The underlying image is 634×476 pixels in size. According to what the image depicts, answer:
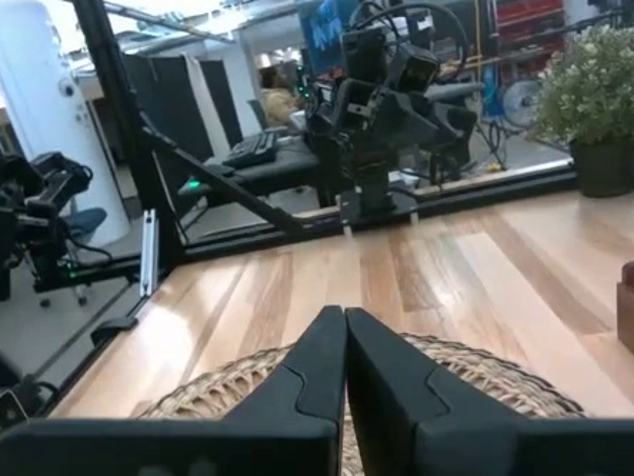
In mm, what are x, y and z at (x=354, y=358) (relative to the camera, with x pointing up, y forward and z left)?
(-23, 88, -7)

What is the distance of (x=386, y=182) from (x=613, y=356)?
0.440 meters

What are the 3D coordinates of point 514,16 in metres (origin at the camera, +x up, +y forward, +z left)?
(1.787, 3.802, -1.592)

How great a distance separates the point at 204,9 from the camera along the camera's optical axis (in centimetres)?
410.8

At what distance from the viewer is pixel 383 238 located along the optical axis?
2.290 ft

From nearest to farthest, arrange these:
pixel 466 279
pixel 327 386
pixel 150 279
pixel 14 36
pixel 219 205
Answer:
pixel 327 386
pixel 466 279
pixel 150 279
pixel 219 205
pixel 14 36

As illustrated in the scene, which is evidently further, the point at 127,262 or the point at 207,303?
the point at 127,262

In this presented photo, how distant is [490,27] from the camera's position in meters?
3.838

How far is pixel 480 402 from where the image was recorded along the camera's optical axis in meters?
0.063

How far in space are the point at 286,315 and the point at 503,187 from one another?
0.426 meters

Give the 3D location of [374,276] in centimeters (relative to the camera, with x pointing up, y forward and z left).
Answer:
(-4.8, 58.1, -7.1)

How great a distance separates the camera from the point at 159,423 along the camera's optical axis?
0.035m

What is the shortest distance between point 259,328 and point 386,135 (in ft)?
0.881

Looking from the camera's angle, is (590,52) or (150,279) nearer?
(590,52)

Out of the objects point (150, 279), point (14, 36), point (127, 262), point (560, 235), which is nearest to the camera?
point (560, 235)

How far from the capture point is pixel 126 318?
61.5 cm

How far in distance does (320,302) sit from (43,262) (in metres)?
0.564

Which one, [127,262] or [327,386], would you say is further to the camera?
[127,262]

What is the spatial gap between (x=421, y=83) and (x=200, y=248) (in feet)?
1.475

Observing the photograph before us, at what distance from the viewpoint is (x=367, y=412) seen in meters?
0.082

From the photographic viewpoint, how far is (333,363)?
75 mm

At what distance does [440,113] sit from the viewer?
0.568 metres

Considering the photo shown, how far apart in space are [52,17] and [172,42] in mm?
954
